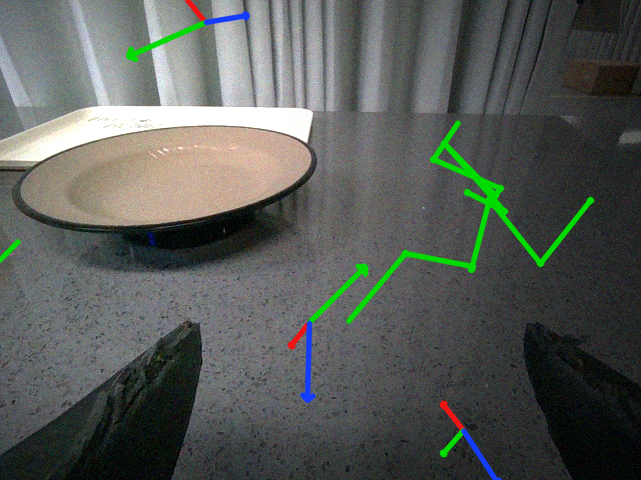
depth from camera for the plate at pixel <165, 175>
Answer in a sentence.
The distance from the camera to the plate at pixel <165, 175> is 38.4 cm.
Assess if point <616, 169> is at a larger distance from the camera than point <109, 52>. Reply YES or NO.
NO
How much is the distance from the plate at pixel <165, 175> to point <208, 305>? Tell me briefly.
Straight-line distance, the plate at pixel <165, 175> to point <208, 305>: 18.8 cm.
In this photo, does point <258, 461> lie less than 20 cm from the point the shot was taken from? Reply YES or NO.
YES
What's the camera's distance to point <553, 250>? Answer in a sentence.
Point <553, 250> is at a depth of 30.6 cm.
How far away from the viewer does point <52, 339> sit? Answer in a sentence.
The depth at point <52, 339> is 22.4 cm.
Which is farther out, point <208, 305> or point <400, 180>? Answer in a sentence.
Looking at point <208, 305> and point <400, 180>, the one further back is point <400, 180>.
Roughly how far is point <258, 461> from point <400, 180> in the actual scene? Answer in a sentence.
A string stretched from point <258, 461> to point <400, 180> would measure 33.3 cm.
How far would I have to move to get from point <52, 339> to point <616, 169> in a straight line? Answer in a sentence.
The distance of point <52, 339> from point <616, 169> is about 56.8 cm.
